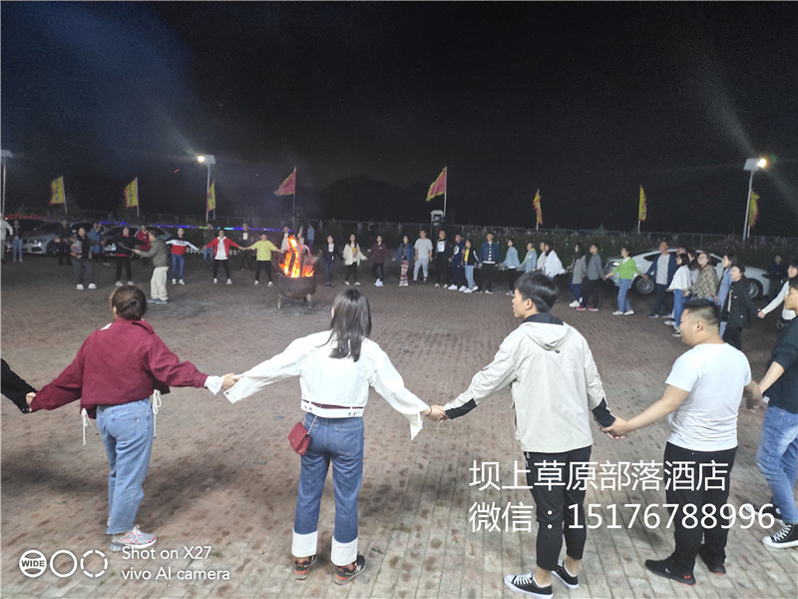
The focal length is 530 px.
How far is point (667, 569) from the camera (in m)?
3.12
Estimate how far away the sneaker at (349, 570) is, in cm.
308.7
